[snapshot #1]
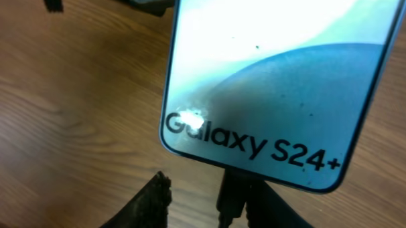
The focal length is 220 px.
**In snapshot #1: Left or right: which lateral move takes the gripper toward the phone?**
right

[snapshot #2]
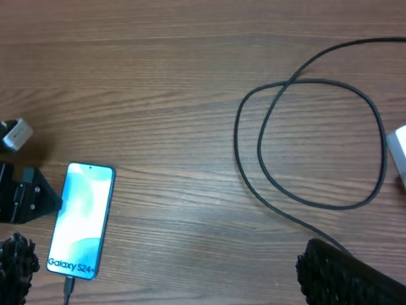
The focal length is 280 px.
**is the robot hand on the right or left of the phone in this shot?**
right

